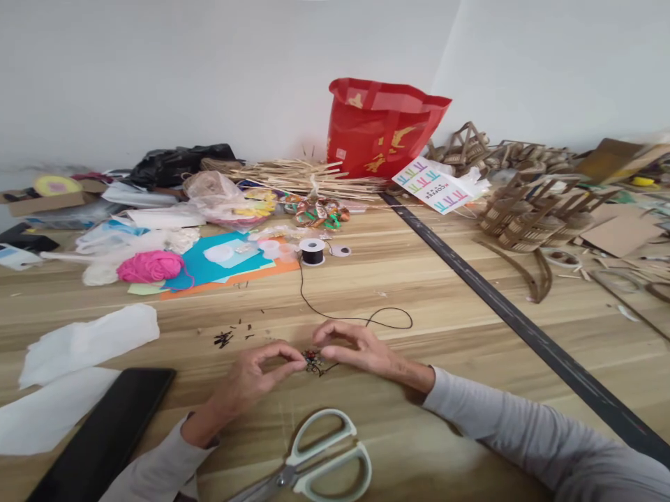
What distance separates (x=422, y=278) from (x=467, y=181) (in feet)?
2.00

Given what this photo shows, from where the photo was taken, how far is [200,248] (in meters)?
0.56

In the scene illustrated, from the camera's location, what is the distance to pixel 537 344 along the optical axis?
377mm

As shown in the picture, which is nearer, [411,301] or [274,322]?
[274,322]

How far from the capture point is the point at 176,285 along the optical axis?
461 millimetres

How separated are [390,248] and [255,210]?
1.403 ft

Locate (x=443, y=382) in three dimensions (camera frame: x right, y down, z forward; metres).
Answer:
(0.137, 0.220, 0.271)

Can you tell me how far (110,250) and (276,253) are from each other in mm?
355

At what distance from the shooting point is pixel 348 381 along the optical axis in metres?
0.32

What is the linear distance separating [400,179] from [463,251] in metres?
0.45

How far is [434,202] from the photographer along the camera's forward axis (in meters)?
0.78

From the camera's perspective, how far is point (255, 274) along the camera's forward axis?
1.626ft

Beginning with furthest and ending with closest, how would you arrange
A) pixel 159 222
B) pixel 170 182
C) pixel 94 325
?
pixel 170 182, pixel 159 222, pixel 94 325

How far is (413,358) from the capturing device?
13.45 inches

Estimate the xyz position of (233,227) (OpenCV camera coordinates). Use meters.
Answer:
(-0.292, -0.088, 0.614)

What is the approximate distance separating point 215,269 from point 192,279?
0.05 meters

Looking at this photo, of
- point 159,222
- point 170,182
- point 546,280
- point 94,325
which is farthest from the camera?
point 170,182

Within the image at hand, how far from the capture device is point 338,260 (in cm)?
54.4

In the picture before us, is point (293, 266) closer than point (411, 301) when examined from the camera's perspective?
No

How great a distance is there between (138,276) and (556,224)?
3.095 ft

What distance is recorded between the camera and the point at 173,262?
1.539ft

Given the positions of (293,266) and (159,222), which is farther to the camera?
(159,222)

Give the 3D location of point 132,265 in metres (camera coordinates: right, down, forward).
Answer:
(-0.420, 0.040, 0.438)
